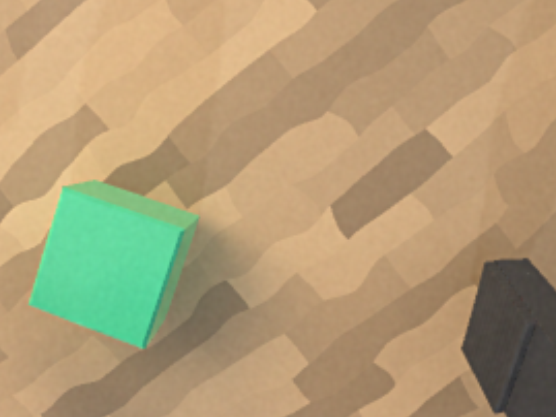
The distance between the lens and the block at 112,261 is 12.2 centimeters.
From the look of it, the point at 9,19 is 14.1 centimeters from the camera.
The depth of the point at 63,411 is 15.0 centimeters.
The point at 65,112 lies at roughly 14.3 centimeters from the camera.
From the look of it, the point at 439,221 is 14.5 centimeters from the camera.
As the crow flies, the point at 34,345 to the block at 112,261 is 4.2 centimeters.
Looking through the camera, the point at 149,199 is about 14.4 centimeters away.
